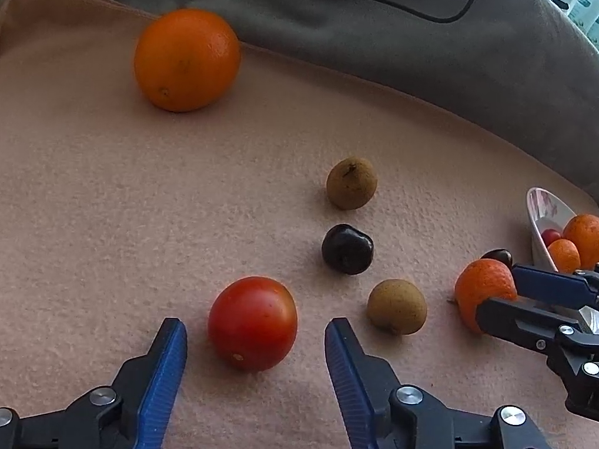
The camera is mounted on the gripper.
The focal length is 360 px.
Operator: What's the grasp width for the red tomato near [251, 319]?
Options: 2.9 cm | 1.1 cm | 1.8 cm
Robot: 2.9 cm
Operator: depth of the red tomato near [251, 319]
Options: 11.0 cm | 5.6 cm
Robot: 11.0 cm
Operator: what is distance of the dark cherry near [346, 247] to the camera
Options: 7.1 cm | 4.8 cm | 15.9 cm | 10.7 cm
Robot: 15.9 cm
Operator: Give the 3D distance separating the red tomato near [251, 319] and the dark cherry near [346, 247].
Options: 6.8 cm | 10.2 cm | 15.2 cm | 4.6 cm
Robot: 6.8 cm
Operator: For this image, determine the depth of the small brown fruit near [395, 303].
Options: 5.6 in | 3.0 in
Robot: 5.6 in
